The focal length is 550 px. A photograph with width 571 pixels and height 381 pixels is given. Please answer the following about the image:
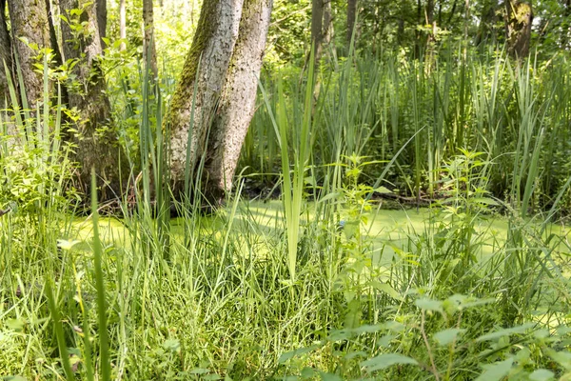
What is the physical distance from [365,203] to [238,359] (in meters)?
0.52

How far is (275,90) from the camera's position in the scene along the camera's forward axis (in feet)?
12.2

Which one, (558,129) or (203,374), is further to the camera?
(558,129)

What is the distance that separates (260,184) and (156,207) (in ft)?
6.75

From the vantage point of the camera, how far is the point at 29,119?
200 cm

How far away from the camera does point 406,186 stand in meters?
3.52

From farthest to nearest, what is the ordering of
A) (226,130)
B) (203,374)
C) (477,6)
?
(477,6), (226,130), (203,374)

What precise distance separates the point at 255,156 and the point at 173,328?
8.85 ft

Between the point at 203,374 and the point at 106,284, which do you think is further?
the point at 106,284

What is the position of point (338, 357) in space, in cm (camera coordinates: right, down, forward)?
(12, 39, 128)

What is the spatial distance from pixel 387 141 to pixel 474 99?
623 mm

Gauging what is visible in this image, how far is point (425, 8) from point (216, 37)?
771 centimetres

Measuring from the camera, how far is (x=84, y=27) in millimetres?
2781

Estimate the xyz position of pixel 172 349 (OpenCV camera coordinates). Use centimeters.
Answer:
(-24, 34, 118)

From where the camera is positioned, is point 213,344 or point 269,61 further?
point 269,61

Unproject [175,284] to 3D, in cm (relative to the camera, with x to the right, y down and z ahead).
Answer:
(-31, 26, 155)

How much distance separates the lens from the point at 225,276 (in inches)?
64.4

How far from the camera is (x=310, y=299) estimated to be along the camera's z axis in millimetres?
1506

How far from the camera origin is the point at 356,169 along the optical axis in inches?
55.0

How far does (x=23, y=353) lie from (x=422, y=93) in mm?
2903

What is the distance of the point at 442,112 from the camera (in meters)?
3.24

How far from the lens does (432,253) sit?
1.61 meters

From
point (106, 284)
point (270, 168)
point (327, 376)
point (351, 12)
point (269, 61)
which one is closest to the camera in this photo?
point (327, 376)
